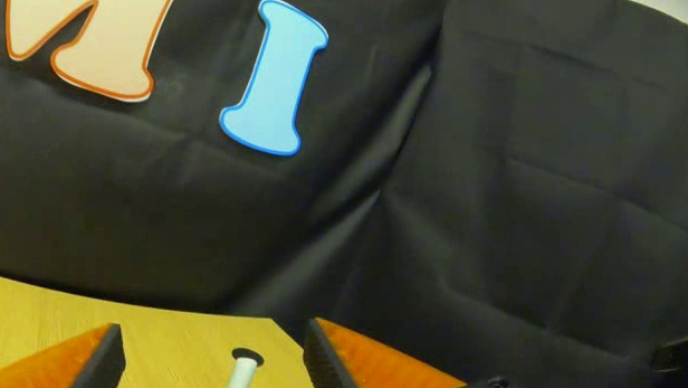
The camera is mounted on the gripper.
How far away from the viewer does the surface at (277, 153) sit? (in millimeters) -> In this image, the depth of the surface at (277, 153) is roughly 653 millimeters.
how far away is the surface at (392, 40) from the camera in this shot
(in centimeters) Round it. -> The distance from the camera to the surface at (392, 40) is 82 centimeters.
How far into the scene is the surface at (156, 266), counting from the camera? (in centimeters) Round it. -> The estimated depth of the surface at (156, 266) from the camera is 54 centimeters.
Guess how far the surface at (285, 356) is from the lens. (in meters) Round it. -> The surface at (285, 356) has a depth from the camera of 0.63 meters.
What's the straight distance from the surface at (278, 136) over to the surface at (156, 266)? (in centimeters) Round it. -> The Euclidean distance from the surface at (278, 136) to the surface at (156, 266) measures 35 centimeters.
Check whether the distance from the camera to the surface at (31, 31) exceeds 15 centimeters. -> yes
